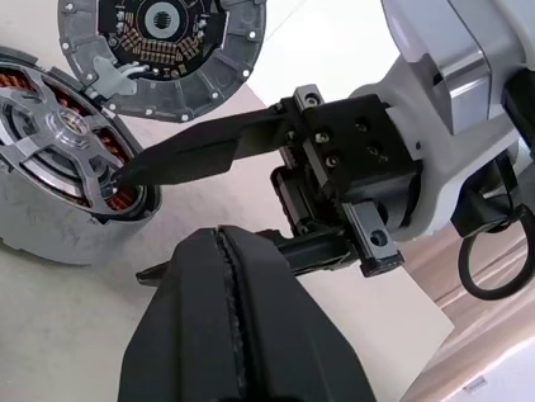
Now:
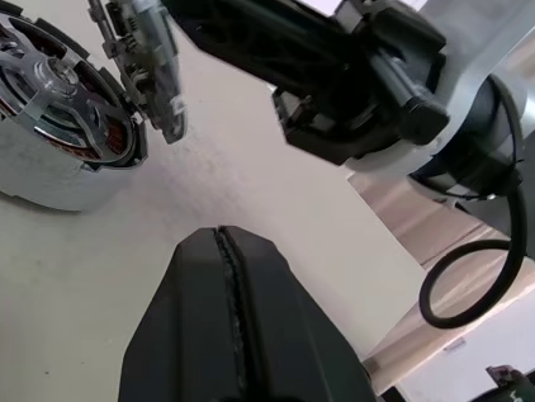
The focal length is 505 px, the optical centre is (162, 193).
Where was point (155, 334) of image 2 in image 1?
on the gripper
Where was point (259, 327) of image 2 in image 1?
on the gripper
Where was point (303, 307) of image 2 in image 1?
on the gripper
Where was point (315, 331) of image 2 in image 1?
on the gripper
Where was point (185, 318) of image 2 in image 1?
on the gripper
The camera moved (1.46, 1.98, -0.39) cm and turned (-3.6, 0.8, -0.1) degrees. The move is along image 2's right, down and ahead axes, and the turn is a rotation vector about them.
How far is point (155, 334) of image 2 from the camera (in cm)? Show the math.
Match in image 1: it moves with the camera, so can't triangulate
Depth: about 6.9 cm
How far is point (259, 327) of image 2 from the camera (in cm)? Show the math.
Match in image 1: it moves with the camera, so can't triangulate
Depth: about 6.5 cm
